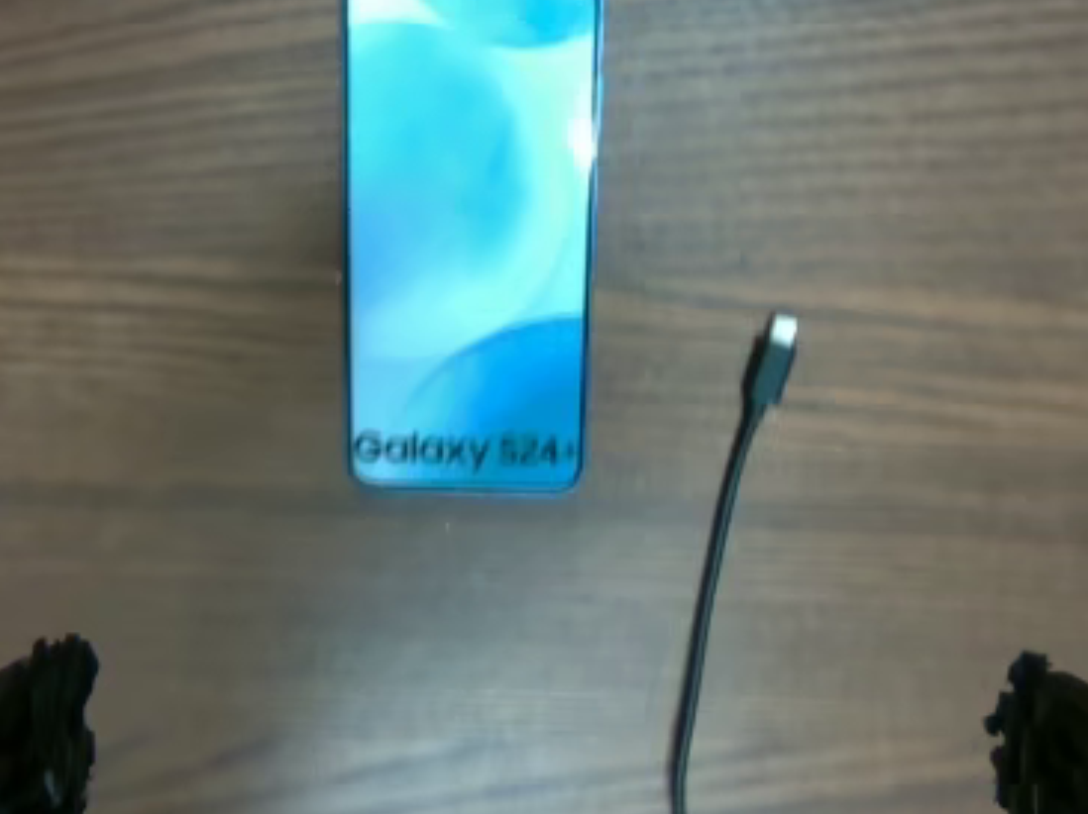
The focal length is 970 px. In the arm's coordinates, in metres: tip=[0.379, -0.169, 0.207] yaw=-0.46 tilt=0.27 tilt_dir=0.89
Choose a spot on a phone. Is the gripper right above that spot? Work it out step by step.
Phone: pixel (474, 40)
Spot straight below the gripper: (509, 351)
Gap right in the image ≈ -0.010 m
Gap up in the image ≈ 0.091 m
Image right, in the arm's axes = (cos(yaw), sin(yaw)) = (cos(-0.46), sin(-0.46)) = (0.896, -0.444)
Image up, in the arm's axes = (-sin(yaw), cos(yaw)) = (0.444, 0.896)
Move = gap right * image right + gap up * image up = -0.010 * (0.896, -0.444) + 0.091 * (0.444, 0.896) = (0.031, 0.086) m
Goal = tip + move = (0.379, -0.169) + (0.031, 0.086) = (0.410, -0.083) m
Distance to move = sqrt(0.031^2 + 0.086^2) = 0.091 m
Lined up (within 0.02 m)? 0.091 >= 0.02, so no
